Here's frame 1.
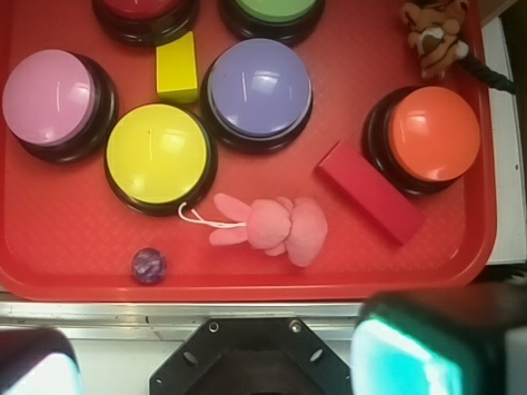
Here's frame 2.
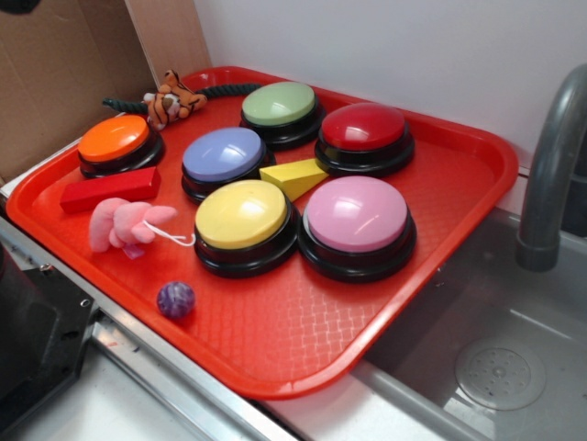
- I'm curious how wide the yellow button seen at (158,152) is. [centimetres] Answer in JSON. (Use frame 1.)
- {"value_cm": 7.8}
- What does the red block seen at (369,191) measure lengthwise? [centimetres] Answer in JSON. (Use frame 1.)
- {"value_cm": 9.1}
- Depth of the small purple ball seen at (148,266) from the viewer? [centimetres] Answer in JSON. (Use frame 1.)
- {"value_cm": 26.6}
